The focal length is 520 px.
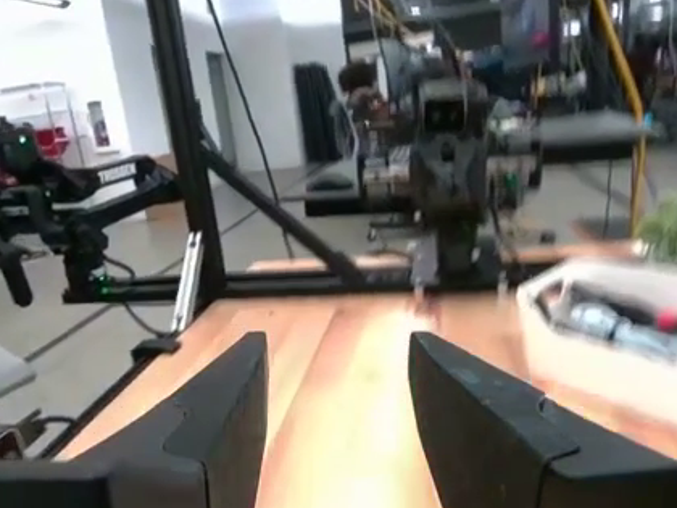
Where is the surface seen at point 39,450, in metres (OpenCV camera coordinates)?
(-0.263, 0.173, 0.435)

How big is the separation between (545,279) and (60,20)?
5.406m

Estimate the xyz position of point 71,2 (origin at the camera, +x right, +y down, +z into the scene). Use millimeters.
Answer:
(-2467, -2325, 4635)

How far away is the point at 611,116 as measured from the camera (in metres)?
1.257

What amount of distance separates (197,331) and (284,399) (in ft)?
0.745

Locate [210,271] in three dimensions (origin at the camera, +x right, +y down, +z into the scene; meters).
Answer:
(-0.192, 0.027, 0.767)

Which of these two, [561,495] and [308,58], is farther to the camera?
[308,58]

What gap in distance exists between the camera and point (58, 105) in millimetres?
4730

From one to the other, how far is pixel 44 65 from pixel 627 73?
502.2cm

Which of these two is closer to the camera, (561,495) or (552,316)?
(561,495)

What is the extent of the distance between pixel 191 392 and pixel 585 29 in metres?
1.409

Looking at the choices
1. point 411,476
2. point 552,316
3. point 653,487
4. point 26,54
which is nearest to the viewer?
point 653,487

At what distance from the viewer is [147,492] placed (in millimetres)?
37

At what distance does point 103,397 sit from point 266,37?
17.182 feet

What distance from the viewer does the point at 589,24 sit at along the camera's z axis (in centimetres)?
122.7

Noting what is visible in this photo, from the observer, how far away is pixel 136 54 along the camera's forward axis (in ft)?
16.269

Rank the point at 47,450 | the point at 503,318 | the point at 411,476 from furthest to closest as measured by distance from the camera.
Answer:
the point at 503,318 → the point at 47,450 → the point at 411,476

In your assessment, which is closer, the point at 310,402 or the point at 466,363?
the point at 466,363

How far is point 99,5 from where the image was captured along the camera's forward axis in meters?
4.717

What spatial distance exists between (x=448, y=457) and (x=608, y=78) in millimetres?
1465

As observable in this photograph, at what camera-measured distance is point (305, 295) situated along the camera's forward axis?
0.761 meters

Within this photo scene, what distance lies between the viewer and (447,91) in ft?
1.763

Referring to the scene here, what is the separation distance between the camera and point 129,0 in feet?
15.906
